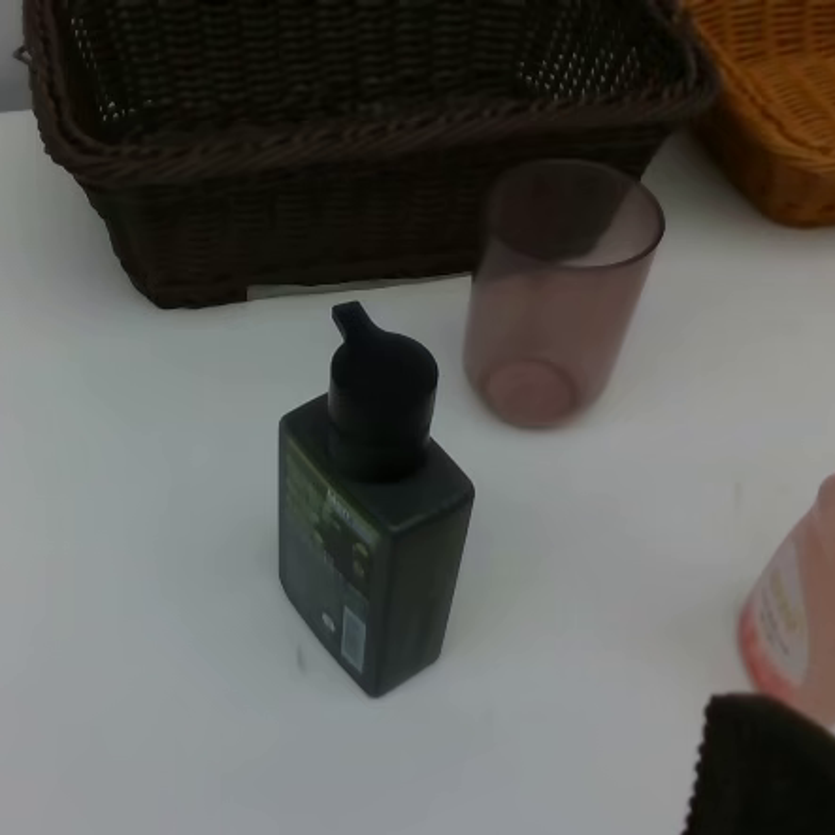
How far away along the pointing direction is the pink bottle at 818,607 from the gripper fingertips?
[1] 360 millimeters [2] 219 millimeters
[2]
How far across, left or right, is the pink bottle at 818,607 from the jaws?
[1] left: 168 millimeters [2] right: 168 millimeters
[2]
